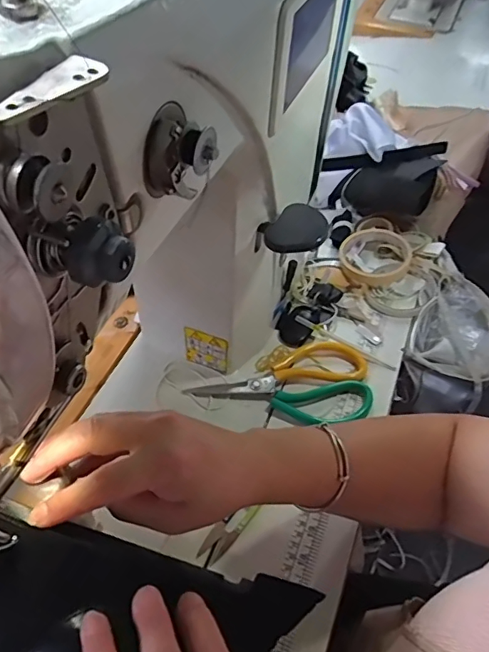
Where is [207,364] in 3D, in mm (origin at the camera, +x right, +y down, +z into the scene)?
(-40, 42, 562)

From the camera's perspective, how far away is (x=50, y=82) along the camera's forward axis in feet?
0.466

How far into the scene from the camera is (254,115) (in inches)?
13.10

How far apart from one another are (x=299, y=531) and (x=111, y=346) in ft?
0.934

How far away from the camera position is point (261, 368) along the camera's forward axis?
57.1 centimetres

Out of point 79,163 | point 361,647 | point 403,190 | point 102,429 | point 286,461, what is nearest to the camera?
point 79,163

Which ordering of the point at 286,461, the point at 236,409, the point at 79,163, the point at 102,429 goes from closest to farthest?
the point at 79,163
the point at 102,429
the point at 286,461
the point at 236,409

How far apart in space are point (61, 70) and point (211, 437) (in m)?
0.233

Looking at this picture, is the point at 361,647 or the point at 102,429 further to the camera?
the point at 361,647

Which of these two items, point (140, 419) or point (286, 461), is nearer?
point (140, 419)

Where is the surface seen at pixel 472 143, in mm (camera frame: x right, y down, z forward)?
(374, -299, 843)

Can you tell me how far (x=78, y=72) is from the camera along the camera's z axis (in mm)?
146

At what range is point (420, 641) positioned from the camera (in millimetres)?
297

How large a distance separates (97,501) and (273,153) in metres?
0.478

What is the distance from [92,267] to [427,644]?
284 mm

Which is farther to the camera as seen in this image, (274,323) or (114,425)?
(274,323)

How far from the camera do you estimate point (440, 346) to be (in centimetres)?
59.4

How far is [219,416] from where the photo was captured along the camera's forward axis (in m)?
0.535

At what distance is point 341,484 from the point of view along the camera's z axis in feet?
1.188

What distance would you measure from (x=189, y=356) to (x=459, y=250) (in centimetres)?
124.7

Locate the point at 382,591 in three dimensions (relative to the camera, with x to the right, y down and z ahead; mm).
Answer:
(159, 306, 592)

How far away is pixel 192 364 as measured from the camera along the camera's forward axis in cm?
56.4

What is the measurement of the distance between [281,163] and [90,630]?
53.8 cm
